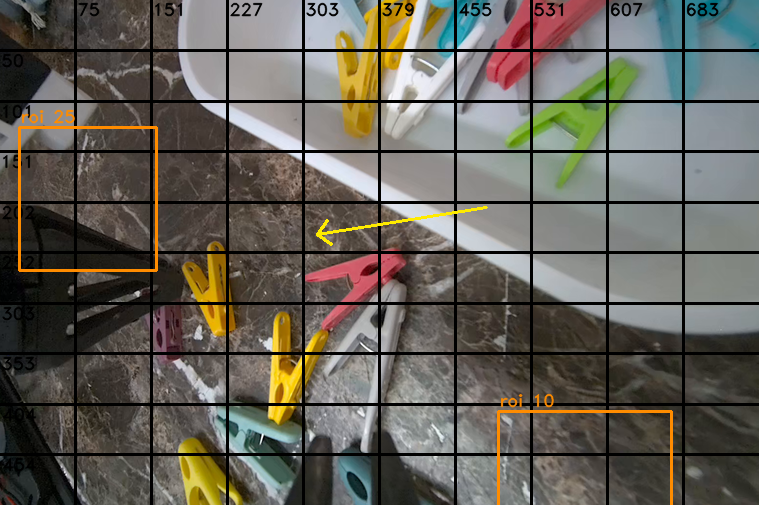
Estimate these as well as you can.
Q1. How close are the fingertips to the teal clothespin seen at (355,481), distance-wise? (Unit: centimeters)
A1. 8.2 cm

